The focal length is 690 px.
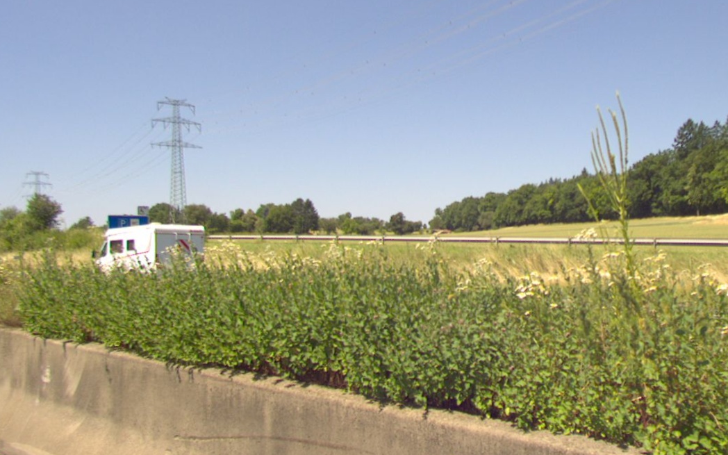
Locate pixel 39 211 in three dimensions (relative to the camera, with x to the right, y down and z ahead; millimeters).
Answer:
(-31005, -1490, 71879)

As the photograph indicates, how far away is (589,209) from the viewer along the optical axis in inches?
143

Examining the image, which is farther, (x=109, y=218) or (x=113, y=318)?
(x=109, y=218)

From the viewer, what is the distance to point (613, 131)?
292 cm

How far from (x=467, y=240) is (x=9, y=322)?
2870cm

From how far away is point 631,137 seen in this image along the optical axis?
2841 millimetres

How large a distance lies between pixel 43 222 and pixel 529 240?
5697 centimetres

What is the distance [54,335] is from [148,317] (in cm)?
133

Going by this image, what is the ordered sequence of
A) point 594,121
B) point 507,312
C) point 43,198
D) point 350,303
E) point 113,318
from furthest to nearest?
point 43,198, point 113,318, point 507,312, point 350,303, point 594,121

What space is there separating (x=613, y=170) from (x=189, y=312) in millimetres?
2606

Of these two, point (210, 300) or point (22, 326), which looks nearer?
point (210, 300)

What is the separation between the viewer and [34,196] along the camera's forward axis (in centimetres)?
7325

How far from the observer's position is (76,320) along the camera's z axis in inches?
182

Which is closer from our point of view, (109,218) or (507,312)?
(507,312)

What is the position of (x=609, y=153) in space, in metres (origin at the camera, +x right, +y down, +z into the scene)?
(1.08, -0.32, 2.94)

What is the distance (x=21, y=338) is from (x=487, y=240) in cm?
2846

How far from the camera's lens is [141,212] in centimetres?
5242

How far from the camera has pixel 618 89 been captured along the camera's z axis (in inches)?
115

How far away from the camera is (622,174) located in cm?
295

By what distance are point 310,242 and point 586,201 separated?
40.2 meters

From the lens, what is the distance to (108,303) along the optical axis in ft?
16.0

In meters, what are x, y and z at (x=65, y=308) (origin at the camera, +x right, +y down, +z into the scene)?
(-2.21, 0.60, 5.53)

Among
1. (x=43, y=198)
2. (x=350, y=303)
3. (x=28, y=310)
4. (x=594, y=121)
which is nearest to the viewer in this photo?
(x=594, y=121)
